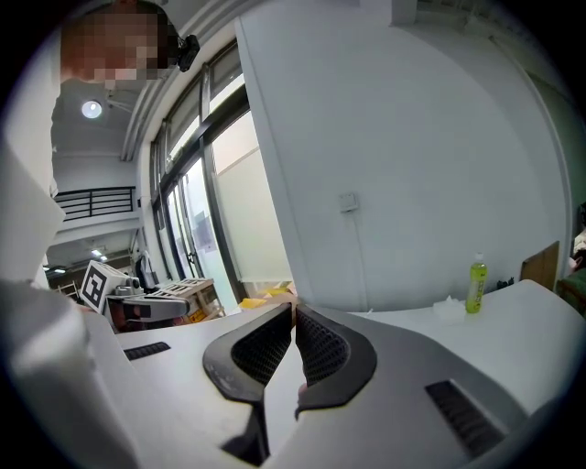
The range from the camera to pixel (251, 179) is 1.2 m.
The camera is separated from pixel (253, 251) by 1.3 m.
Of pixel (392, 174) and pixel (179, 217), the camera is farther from pixel (179, 217).
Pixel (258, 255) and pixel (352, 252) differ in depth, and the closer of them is pixel (352, 252).
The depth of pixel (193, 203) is 1.6 m.
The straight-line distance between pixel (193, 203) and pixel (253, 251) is 1.2 m.
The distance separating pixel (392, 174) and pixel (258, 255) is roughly 1.2 m.
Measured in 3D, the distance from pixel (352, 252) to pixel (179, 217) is 2.4 m.
